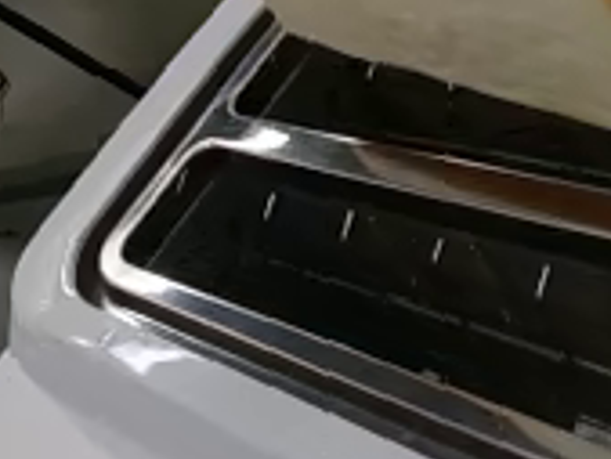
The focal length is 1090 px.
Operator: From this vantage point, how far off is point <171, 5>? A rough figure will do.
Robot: 247cm.
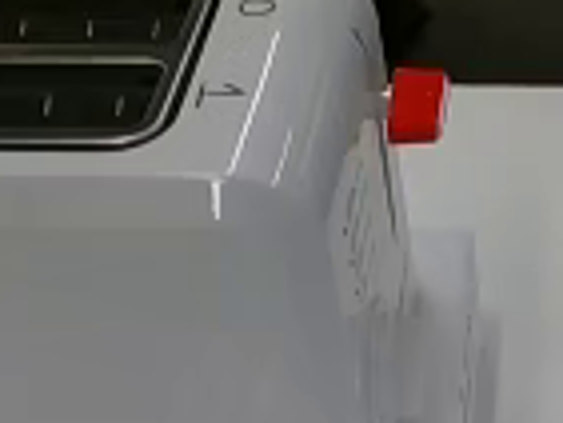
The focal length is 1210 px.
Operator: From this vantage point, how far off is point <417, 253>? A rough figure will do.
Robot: 58cm.
